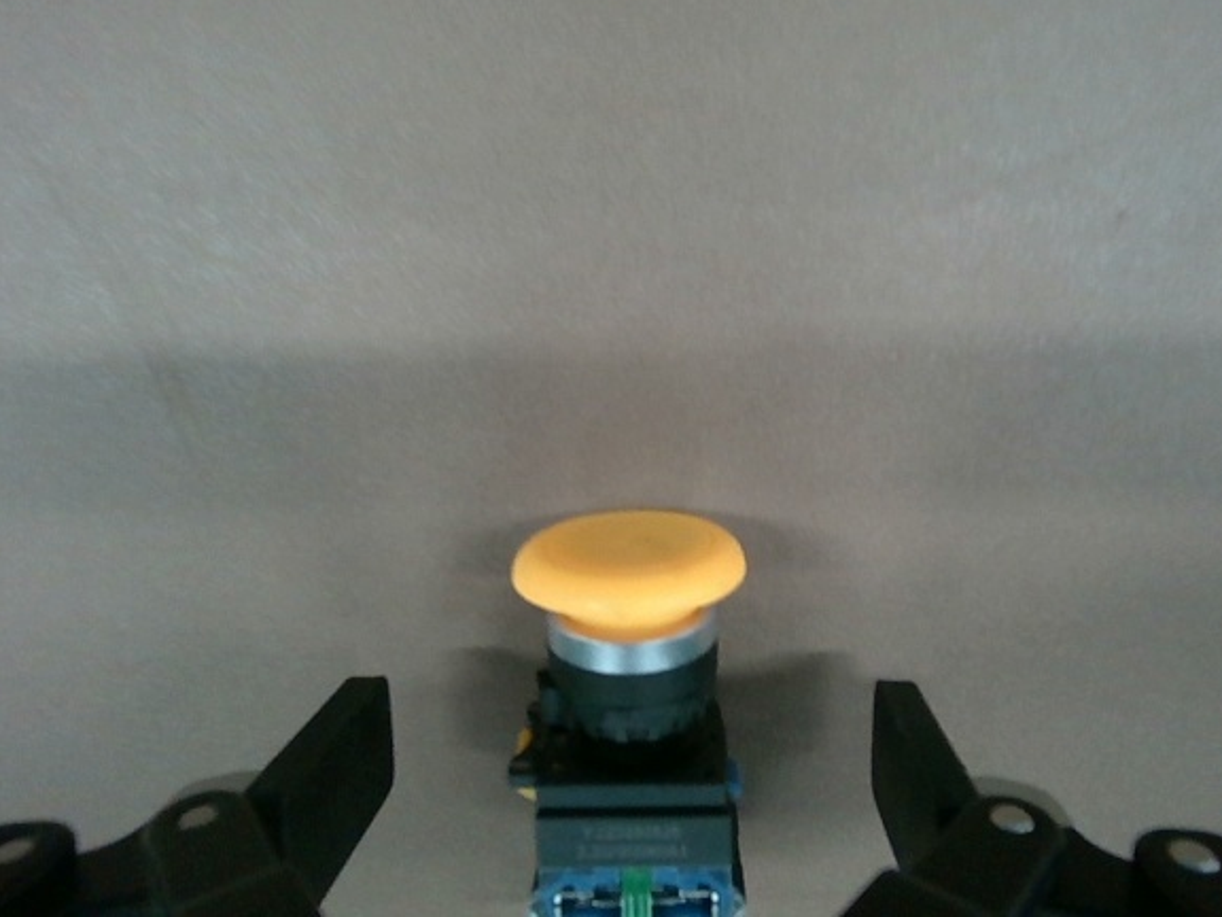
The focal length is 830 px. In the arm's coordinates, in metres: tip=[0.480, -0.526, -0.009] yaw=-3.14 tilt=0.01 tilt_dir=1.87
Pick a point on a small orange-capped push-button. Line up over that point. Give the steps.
Small orange-capped push-button: at (626, 576)
Spot straight below the gripper: (631, 727)
Error right in the picture ≈ 0.003 m
Error up in the picture ≈ 0.041 m
Picture right, in the arm's axes = (cos(yaw), sin(yaw)) = (cos(-3.14), sin(-3.14)) = (-1.000, -0.002)
Picture up, in the arm's axes = (-sin(yaw), cos(yaw)) = (0.002, -1.000)
Move = error right × picture right + error up × picture up = 0.003 × (-1.000, -0.002) + 0.041 × (0.002, -1.000) = (-0.003, -0.041) m
New position = tip + move = (0.480, -0.526) + (-0.003, -0.041) = (0.477, -0.567) m
Length of the move = √((-0.003)² + (-0.041)²) = 0.041 m
Already lined up (within 0.02 m)? 0.041 ≥ 0.02, so no
